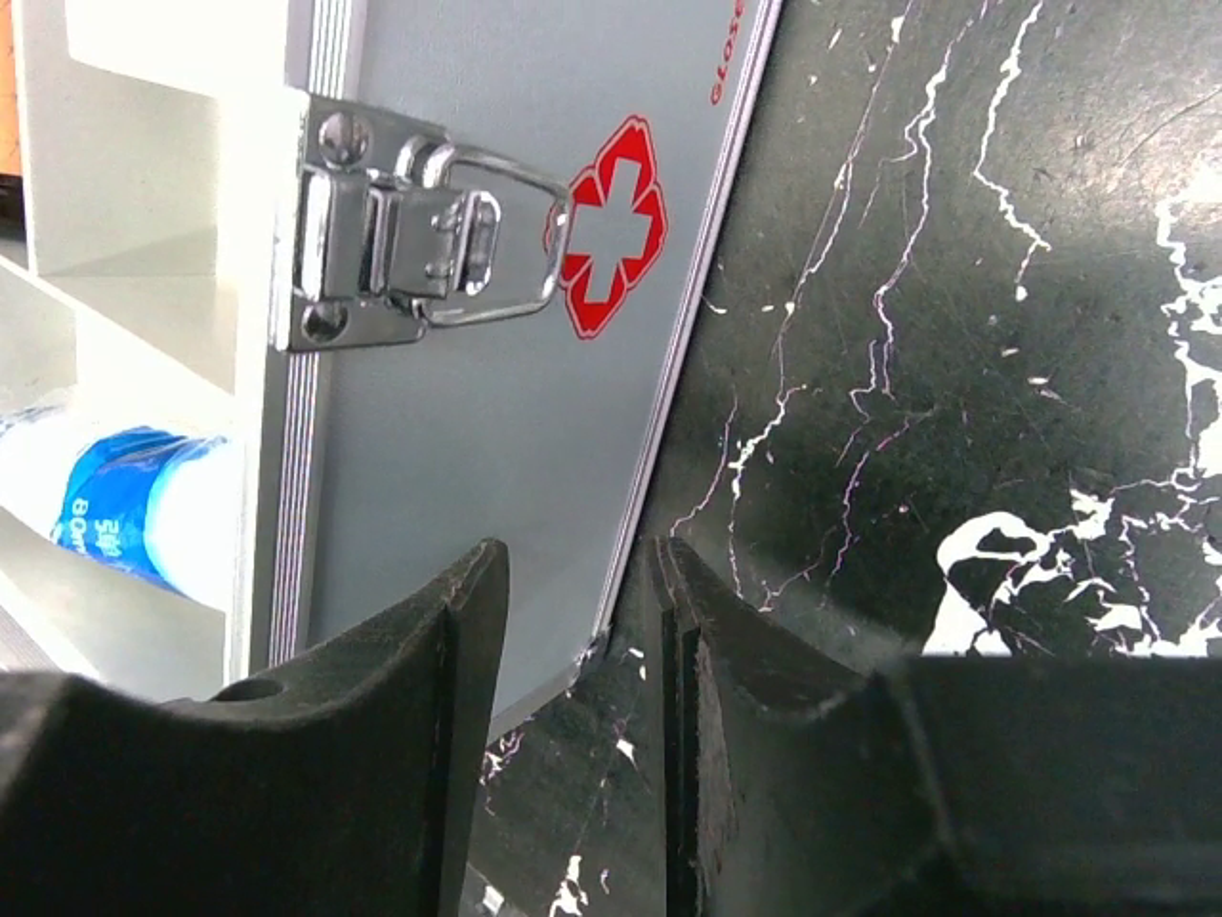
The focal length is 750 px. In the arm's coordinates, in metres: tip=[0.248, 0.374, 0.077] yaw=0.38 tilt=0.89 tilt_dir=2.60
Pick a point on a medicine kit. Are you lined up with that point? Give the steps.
Medicine kit: pixel (476, 478)
Where the gripper would land if lowered vertically: (708, 492)
Offset right in the image ~ -0.012 m
Offset up in the image ~ 0.017 m
Image right, in the arm's axes = (cos(yaw), sin(yaw)) = (cos(0.38), sin(0.38)) = (0.929, 0.371)
Image up, in the arm's axes = (-sin(yaw), cos(yaw)) = (-0.371, 0.929)
Move = offset right * image right + offset up * image up = -0.012 * (0.929, 0.371) + 0.017 * (-0.371, 0.929) = (-0.017, 0.011) m
New position = tip + move = (0.248, 0.374) + (-0.017, 0.011) = (0.231, 0.385) m
Length of the move = sqrt((-0.017)**2 + 0.011**2) = 0.02025 m
Lined up (within 0.02 m)? 0.02025 >= 0.02, so no
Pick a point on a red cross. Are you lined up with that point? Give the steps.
Red cross: pixel (615, 226)
Where the gripper would land if lowered vertically: (708, 492)
Offset right in the image ~ 0.002 m
Offset up in the image ~ 0.063 m
Image right, in the arm's axes = (cos(yaw), sin(yaw)) = (cos(0.38), sin(0.38)) = (0.929, 0.371)
Image up, in the arm's axes = (-sin(yaw), cos(yaw)) = (-0.371, 0.929)
Move = offset right * image right + offset up * image up = 0.002 * (0.929, 0.371) + 0.063 * (-0.371, 0.929) = (-0.022, 0.059) m
New position = tip + move = (0.248, 0.374) + (-0.022, 0.059) = (0.226, 0.433) m
Length of the move = sqrt((-0.022)**2 + 0.059**2) = 0.063 m
Lined up (within 0.02 m)? 0.063 >= 0.02, so no
